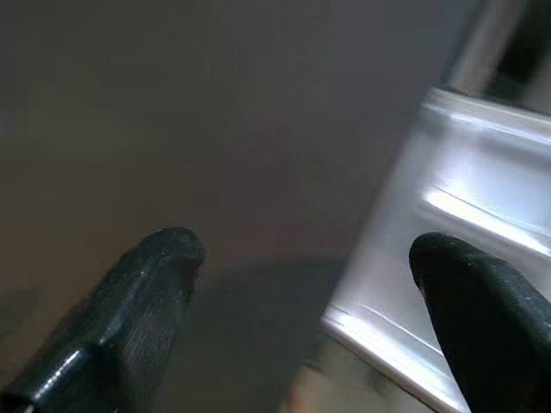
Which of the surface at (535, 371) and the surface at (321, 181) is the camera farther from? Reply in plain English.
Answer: the surface at (321, 181)
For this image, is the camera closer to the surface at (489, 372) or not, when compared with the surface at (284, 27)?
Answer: yep
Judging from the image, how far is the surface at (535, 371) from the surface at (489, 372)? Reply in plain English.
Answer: Just about 10 millimeters.
